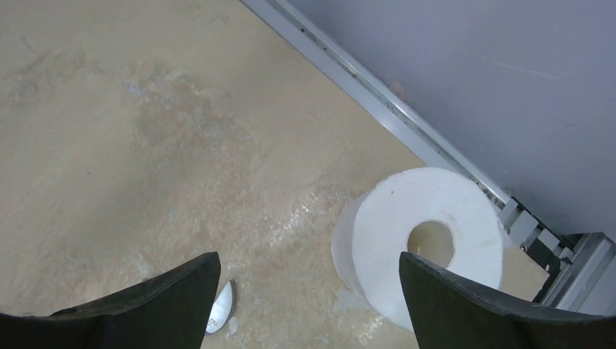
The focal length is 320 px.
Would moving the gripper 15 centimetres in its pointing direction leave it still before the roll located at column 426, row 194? No
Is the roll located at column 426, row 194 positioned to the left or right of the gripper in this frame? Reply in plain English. The roll located at column 426, row 194? right.
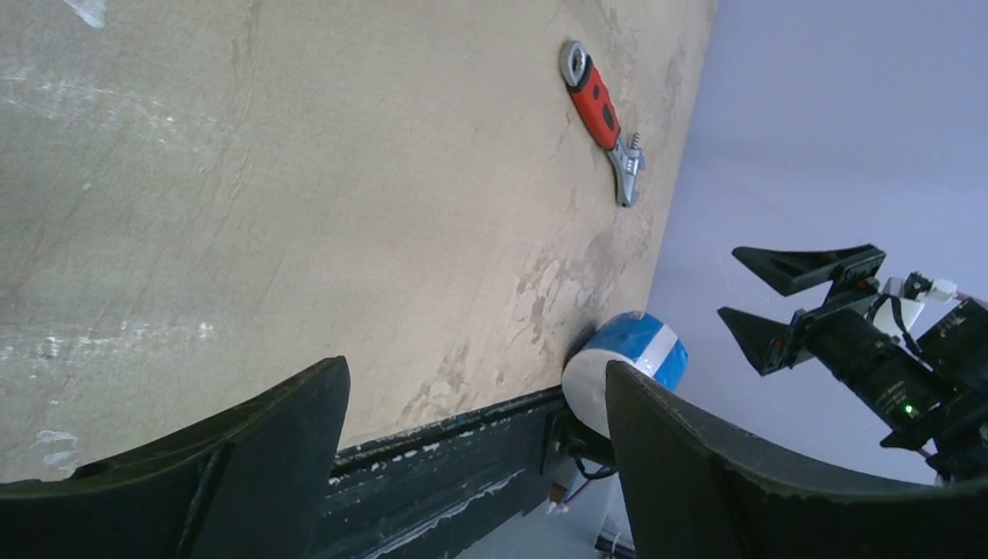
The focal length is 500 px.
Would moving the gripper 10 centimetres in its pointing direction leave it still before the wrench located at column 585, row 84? Yes
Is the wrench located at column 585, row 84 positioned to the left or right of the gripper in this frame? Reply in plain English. The wrench located at column 585, row 84? right.
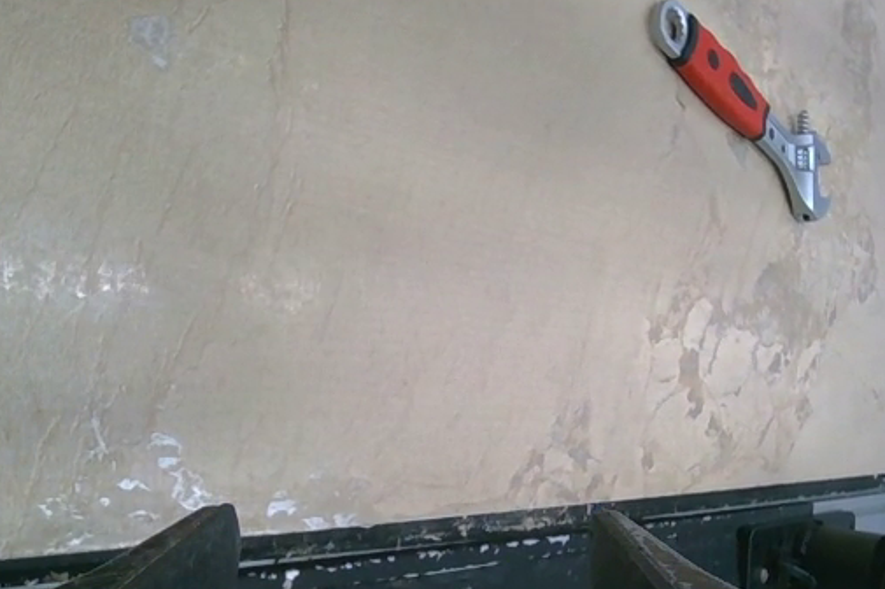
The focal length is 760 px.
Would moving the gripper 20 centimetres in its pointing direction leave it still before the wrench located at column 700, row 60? Yes
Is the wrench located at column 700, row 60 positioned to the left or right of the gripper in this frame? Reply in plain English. The wrench located at column 700, row 60? right.
